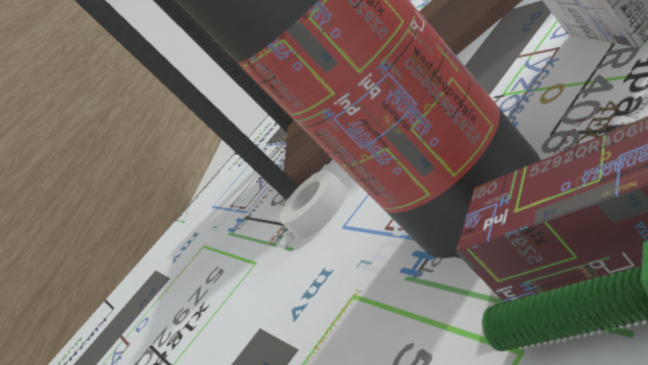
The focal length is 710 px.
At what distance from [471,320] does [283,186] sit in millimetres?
338

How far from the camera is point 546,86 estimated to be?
1.495ft

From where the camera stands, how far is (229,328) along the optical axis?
1.804ft

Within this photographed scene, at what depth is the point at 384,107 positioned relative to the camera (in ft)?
1.136

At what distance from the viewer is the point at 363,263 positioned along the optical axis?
1.534 feet

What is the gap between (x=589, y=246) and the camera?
11.36 inches

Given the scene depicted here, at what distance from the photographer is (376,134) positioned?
35.3 cm

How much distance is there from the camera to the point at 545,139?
41.1 centimetres

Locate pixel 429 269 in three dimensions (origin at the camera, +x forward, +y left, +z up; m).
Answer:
(0.404, -0.060, -0.049)

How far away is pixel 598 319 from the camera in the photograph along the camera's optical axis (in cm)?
26.2

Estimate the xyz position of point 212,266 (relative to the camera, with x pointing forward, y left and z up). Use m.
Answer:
(0.683, 0.104, -0.078)

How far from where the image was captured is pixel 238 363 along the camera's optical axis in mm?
496

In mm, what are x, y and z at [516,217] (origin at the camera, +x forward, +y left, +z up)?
(304, -83, -15)

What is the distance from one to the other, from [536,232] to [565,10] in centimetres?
21.8
